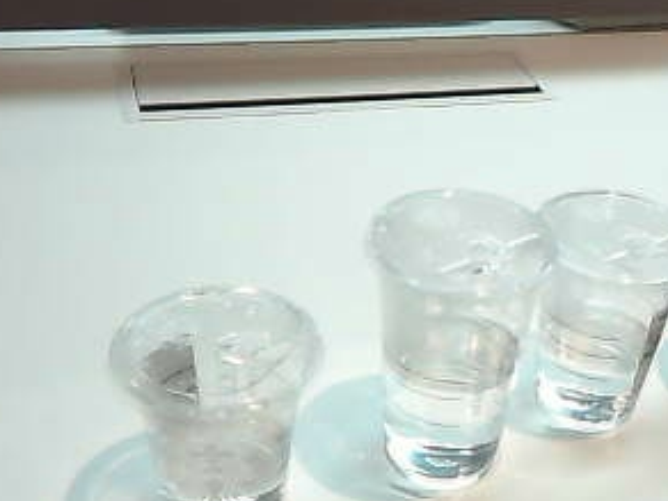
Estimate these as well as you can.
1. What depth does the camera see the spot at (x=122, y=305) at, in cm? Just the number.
70.7
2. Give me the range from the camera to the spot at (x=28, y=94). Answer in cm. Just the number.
95.5
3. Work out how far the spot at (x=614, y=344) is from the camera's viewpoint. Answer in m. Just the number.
0.562
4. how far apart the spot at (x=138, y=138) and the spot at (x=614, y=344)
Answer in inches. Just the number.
18.9
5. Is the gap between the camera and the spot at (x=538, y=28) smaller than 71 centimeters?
nope
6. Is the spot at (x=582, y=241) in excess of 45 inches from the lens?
nope
